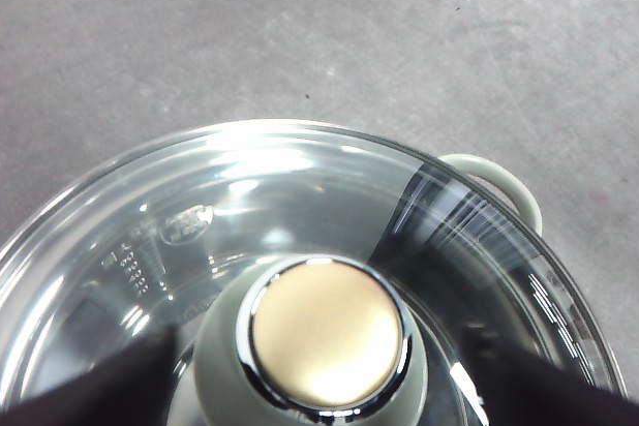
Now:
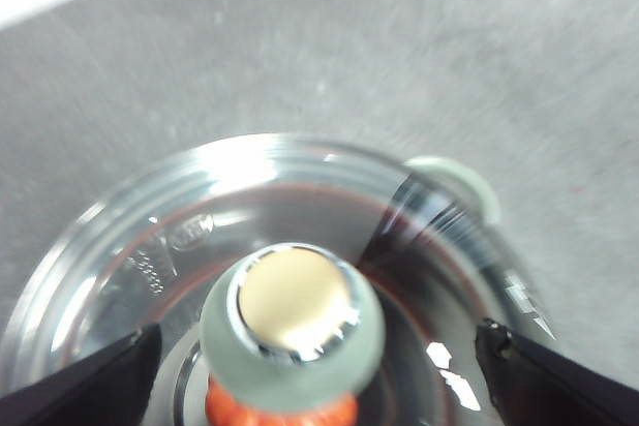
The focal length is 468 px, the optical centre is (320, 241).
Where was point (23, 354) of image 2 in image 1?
out of view
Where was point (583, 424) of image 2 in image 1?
on the gripper
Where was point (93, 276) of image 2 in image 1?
[61, 274]
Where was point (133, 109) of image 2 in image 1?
[122, 82]
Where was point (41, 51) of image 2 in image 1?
[23, 13]
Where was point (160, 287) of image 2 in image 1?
[145, 287]
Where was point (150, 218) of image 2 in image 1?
[139, 206]
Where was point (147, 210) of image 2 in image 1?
[133, 197]
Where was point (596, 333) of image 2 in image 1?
[620, 355]
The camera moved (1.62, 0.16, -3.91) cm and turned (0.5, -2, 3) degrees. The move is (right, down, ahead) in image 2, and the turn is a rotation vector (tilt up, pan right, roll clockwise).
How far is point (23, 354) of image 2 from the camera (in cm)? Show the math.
In image 1: out of view, so can't triangulate
Estimated depth ≈ 21.0 cm
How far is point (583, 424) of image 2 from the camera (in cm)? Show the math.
In image 1: it moves with the camera, so can't triangulate
Estimated depth ≈ 9.0 cm
